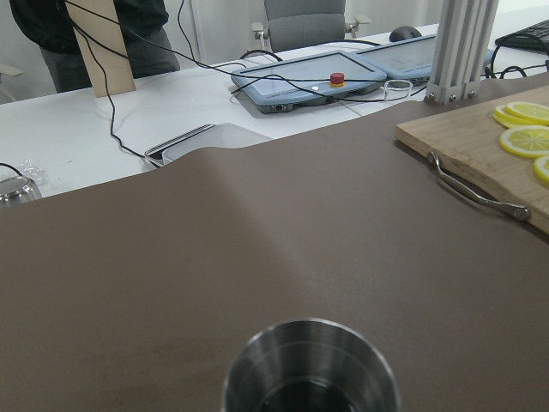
Query: So how far away from us is pixel column 399, row 361 in this picture, in centimetres?
Result: Its depth is about 23.8 centimeters.
Query: In this picture, how far from the camera is pixel column 346, row 167, in centimetres?
Result: About 41.9 centimeters from the camera.
Query: How far away does pixel column 41, row 134 sit from the point where this was shot, in centimetres?
Result: I'd say 78.5 centimeters.
